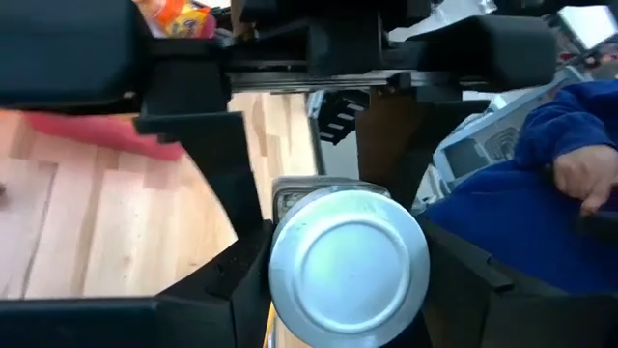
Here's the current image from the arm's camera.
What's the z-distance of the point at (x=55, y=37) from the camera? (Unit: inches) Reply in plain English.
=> The point at (x=55, y=37) appears at a camera distance of 2.7 inches.
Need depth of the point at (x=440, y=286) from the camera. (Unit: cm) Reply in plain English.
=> The point at (x=440, y=286) appears at a camera distance of 7.7 centimetres.
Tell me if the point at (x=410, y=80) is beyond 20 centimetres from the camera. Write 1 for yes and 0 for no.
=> 0
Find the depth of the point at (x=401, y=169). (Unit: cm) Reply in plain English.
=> The range from the camera to the point at (x=401, y=169) is 12.0 centimetres.
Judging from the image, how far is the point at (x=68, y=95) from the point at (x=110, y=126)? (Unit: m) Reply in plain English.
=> The Euclidean distance from the point at (x=68, y=95) to the point at (x=110, y=126) measures 0.332 metres.
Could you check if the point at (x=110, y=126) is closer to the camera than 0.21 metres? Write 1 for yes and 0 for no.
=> 0
